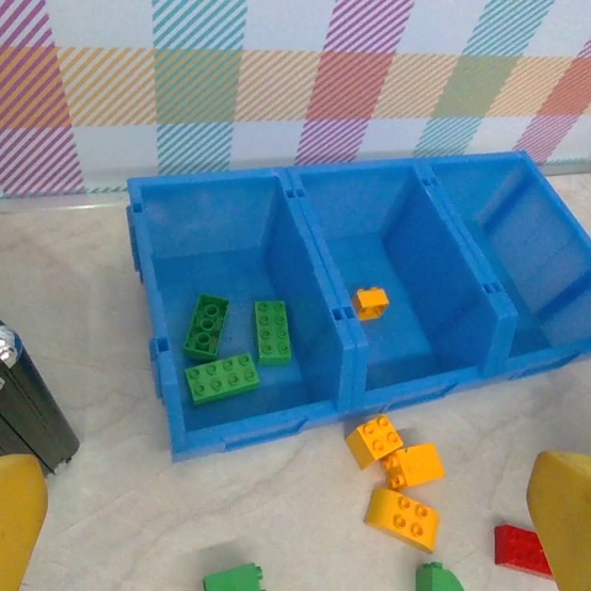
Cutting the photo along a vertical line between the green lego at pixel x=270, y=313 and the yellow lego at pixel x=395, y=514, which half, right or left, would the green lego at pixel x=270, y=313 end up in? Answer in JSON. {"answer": "left"}
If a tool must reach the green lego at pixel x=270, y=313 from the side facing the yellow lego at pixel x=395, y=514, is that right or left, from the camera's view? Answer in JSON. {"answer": "right"}
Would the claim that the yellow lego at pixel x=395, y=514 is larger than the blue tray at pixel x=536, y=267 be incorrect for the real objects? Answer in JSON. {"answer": "yes"}
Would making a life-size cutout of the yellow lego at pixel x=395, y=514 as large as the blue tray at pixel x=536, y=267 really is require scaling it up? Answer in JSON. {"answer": "yes"}
